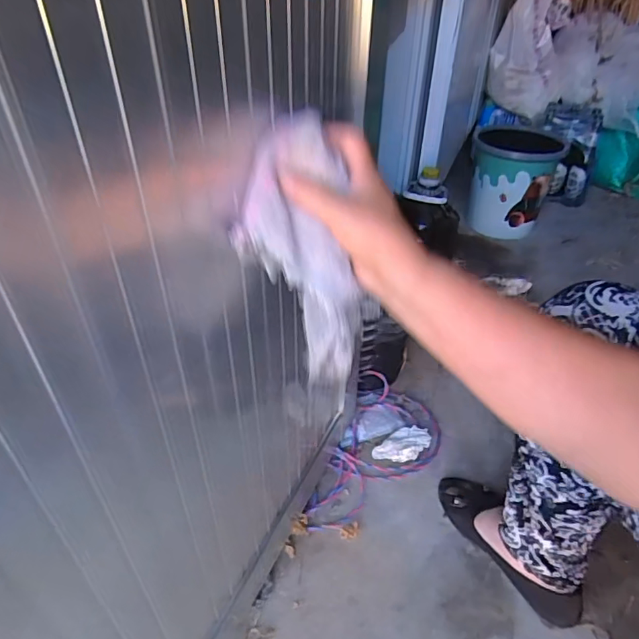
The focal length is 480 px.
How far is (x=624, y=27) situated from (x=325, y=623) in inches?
72.68

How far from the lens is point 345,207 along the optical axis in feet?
1.12

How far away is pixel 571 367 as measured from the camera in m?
0.32

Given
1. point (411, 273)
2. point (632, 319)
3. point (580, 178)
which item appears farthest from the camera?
point (580, 178)

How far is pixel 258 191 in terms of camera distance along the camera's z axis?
0.34 m

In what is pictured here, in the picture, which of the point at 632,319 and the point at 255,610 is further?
the point at 255,610

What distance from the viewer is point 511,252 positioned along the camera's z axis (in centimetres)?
133.1

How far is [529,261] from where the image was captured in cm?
130.2

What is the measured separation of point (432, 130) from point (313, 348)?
98.5 centimetres

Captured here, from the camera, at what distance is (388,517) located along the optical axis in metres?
0.77

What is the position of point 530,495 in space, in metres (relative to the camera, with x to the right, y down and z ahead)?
(0.247, 0.203, 0.581)

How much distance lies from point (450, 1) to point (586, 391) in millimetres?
947

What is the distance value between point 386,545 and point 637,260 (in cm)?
108.4

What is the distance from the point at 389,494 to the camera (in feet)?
2.61

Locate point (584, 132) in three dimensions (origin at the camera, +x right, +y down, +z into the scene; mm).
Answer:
(799, -564, 1423)

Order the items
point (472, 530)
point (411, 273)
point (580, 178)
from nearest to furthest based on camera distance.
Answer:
point (411, 273), point (472, 530), point (580, 178)

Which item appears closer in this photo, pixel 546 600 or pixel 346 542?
pixel 546 600

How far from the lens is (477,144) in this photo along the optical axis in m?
1.32

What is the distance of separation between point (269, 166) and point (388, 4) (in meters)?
0.83

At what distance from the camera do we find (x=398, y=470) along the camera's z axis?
827mm

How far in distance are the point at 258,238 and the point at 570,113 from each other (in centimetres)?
152.2

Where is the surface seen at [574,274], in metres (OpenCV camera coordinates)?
(0.674, -0.120, 1.273)

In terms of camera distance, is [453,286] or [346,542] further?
[346,542]
